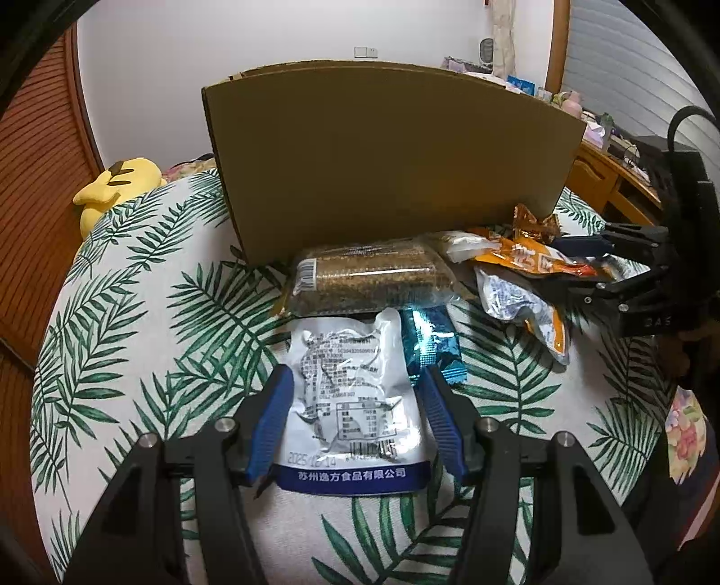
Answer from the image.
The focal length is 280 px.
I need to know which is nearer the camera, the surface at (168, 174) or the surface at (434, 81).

the surface at (434, 81)

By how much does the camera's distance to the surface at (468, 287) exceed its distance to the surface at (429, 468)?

73mm

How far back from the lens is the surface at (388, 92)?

112mm

